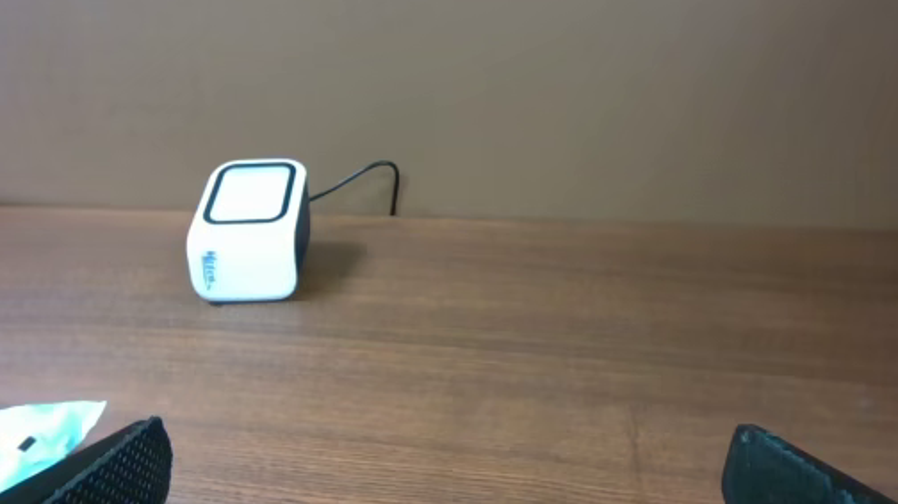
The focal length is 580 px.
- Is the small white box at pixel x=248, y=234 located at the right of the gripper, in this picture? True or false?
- False.
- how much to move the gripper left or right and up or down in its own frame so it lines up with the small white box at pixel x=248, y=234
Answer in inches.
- Go 6.5 in to the left and 4.8 in down.
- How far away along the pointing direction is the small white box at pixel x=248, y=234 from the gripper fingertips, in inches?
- I'd say 14.1 in.
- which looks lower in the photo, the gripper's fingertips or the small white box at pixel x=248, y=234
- In the photo, the gripper's fingertips appear lower than the small white box at pixel x=248, y=234.
